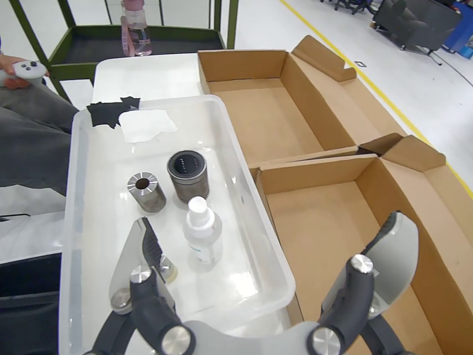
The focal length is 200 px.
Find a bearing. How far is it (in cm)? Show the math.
Pixel: (187, 176)
Endpoints: (171, 180), (207, 171)
Span in pixels = sqrt((207 - 171)**2 + (180 - 171)**2) = 37 px
Real span ~ 4.6 cm
Distance from the camera = focal length * real span / span in pixels = 200 * 4.6 / 37 = 24.9 cm
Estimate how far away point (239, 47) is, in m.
1.847
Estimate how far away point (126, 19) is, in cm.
69.3
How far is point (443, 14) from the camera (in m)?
2.053
